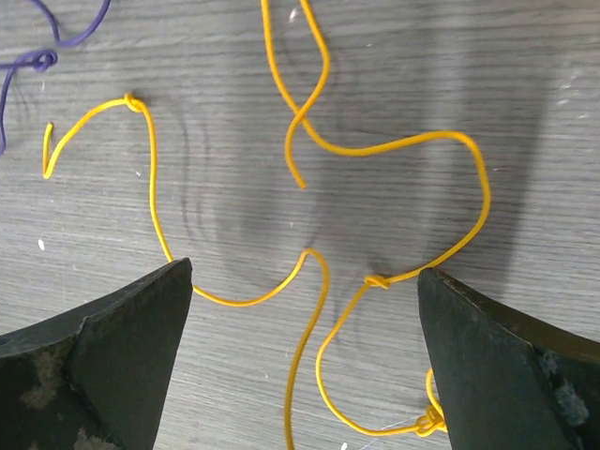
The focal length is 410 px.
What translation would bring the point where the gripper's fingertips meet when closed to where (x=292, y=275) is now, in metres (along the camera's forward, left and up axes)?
(0.018, 0.004, -0.003)

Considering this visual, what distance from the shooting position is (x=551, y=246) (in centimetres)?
13.1

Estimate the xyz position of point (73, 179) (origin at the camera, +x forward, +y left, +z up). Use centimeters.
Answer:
(18.7, 10.4, 2.1)

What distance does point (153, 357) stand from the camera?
11.5 cm

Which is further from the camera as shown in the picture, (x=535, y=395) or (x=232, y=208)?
(x=232, y=208)

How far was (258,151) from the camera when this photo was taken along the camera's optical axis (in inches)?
5.97

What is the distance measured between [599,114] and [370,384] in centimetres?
13.4

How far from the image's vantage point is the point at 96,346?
0.085 meters

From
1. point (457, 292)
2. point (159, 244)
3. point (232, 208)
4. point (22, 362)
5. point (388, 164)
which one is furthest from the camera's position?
point (159, 244)

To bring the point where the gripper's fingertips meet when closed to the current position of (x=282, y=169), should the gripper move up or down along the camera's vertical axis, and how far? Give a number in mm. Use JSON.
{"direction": "up", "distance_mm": 38}

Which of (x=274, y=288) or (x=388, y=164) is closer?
(x=388, y=164)

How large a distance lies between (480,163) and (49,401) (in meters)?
0.127

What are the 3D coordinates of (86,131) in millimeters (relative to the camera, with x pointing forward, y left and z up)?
(174, 91, 40)

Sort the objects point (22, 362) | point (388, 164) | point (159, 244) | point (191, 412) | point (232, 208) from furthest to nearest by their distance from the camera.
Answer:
point (191, 412), point (159, 244), point (232, 208), point (388, 164), point (22, 362)

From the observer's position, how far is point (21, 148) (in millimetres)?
190

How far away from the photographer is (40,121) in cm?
18.0

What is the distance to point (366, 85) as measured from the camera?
130mm

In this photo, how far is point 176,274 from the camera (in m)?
0.135

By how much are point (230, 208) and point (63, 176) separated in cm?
8.5

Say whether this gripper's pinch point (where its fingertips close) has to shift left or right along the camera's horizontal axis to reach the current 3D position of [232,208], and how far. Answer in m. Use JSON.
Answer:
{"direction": "left", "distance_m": 0.028}

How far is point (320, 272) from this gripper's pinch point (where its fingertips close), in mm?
17

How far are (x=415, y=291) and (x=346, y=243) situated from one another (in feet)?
0.106

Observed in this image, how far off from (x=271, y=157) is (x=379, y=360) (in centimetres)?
9.7

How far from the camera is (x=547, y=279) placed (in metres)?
0.136

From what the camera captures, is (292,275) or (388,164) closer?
(388,164)

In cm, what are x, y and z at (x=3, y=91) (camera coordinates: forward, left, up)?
(17.9, 13.0, 5.8)
